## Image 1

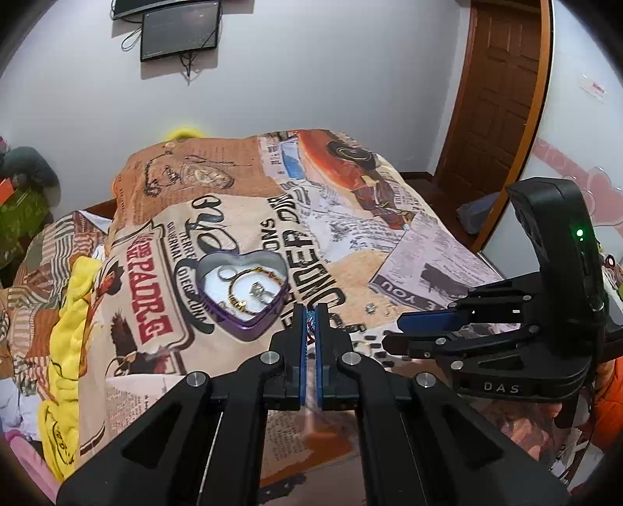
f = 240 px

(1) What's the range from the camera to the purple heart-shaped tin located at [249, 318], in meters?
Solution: 0.212
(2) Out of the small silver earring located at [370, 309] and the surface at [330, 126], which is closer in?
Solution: small silver earring located at [370, 309]
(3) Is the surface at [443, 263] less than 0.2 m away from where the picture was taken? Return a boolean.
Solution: false
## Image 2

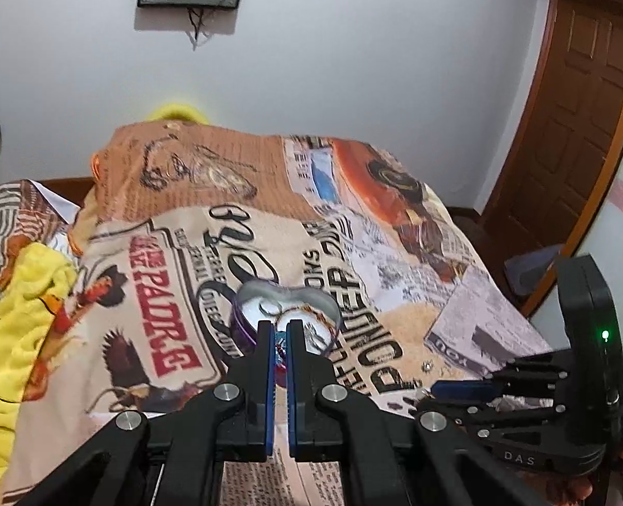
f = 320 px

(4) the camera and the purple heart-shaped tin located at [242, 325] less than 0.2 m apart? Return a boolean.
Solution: false
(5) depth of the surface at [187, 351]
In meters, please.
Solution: 0.230
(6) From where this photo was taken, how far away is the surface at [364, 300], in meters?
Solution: 0.368
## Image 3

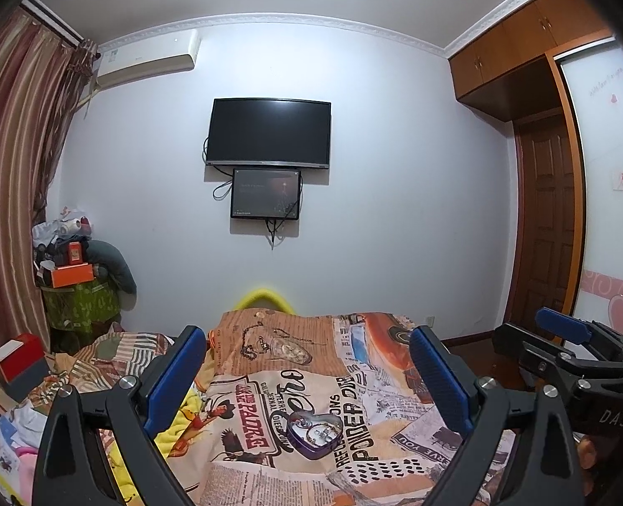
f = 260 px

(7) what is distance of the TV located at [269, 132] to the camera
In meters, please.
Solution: 1.384
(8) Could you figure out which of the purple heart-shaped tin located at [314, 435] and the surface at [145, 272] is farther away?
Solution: surface at [145, 272]
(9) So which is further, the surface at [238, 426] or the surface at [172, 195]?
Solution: surface at [172, 195]
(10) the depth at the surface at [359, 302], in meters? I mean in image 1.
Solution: 0.230
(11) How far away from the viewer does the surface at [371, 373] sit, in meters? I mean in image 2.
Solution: 0.250
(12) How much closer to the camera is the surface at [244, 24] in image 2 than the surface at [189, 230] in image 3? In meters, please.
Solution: 0.427
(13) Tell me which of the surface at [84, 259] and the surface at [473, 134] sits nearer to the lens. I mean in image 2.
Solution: surface at [84, 259]
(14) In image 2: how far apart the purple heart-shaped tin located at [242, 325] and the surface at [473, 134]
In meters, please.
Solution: 2.062
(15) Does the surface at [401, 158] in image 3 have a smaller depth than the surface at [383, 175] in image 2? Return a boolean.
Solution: false
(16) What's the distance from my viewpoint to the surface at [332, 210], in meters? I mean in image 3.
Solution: 1.569
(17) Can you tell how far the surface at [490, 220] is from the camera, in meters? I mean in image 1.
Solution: 1.037
